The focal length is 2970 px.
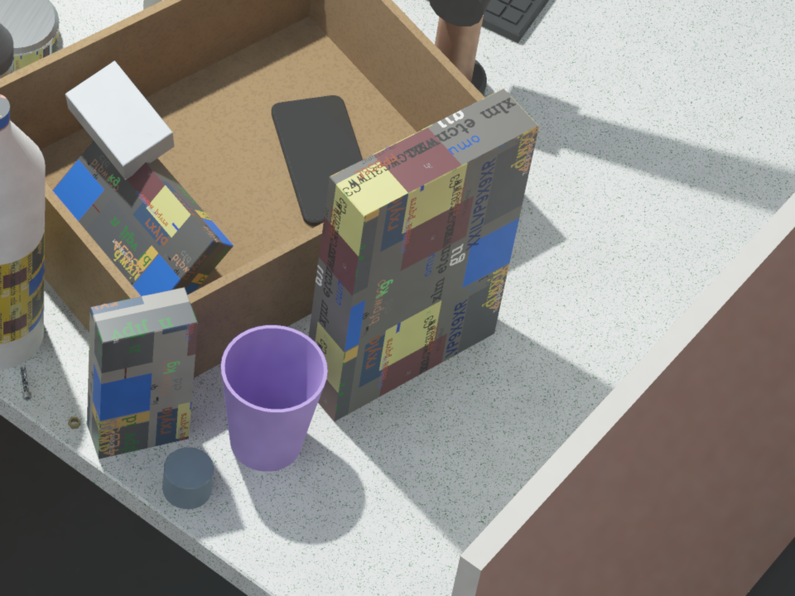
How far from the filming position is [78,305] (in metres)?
2.66

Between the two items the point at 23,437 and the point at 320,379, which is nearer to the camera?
the point at 320,379

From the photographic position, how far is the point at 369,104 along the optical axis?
9.382 feet

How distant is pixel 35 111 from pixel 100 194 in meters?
0.11

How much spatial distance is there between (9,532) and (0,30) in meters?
0.80

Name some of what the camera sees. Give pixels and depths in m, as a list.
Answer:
- box (143, 223): 2.667 m
- cylinder (188, 478): 2.549 m

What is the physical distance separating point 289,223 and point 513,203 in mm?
293

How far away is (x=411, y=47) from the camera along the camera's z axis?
2.78 m

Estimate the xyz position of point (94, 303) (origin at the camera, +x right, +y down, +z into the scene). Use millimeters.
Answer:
(-267, 5, 2626)

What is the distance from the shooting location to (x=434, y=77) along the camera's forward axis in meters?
2.77

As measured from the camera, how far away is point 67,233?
260.2 cm

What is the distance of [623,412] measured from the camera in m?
2.36

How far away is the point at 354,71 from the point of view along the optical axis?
9.457 feet

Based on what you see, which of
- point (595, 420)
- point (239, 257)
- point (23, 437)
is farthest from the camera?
point (23, 437)

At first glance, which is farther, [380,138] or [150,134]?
[380,138]

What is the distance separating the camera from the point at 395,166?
243.6 centimetres

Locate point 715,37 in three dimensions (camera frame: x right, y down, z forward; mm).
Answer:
(316, -259, 2961)

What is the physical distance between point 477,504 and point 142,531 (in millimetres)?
816
